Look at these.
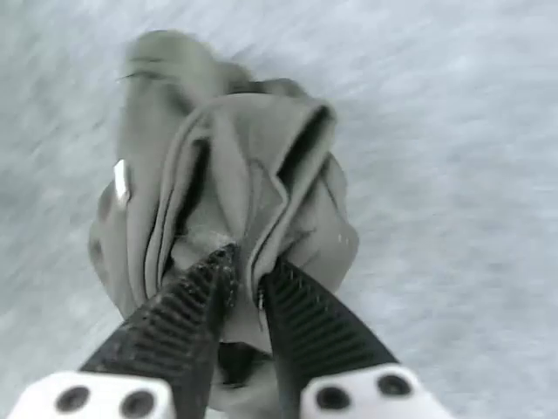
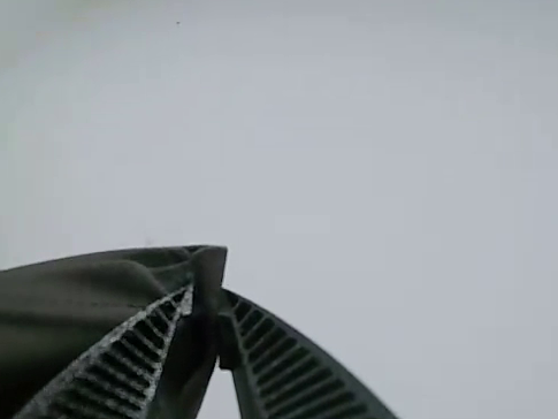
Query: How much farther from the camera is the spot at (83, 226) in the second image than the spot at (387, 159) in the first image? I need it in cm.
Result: 20.6 cm
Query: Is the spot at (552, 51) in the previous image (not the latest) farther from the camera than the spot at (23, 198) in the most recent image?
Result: No
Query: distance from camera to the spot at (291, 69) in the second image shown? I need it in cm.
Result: 50.3 cm
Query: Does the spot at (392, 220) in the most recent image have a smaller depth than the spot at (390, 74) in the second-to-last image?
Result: No
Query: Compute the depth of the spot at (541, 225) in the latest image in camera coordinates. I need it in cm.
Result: 39.7 cm
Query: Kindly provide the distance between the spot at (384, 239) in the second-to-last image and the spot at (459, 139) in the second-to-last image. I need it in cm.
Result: 8.1 cm
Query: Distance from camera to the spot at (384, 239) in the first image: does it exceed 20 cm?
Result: Yes
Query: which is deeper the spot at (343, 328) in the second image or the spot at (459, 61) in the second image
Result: The spot at (459, 61) in the second image
